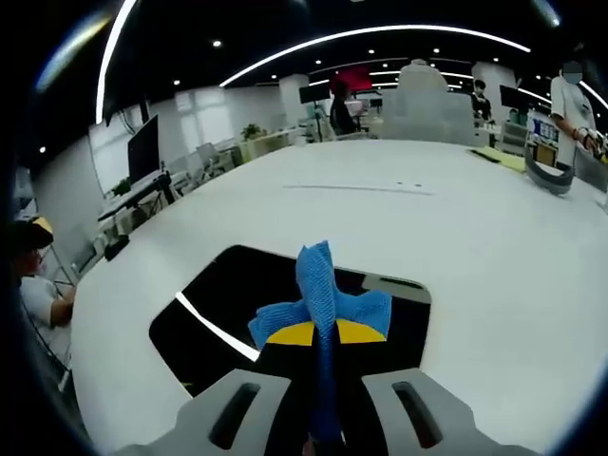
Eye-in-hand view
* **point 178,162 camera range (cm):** 350.1
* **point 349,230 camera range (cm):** 23.4
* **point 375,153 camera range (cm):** 56.4
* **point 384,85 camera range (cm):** 498.7
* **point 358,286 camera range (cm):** 15.5
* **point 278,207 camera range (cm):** 33.2
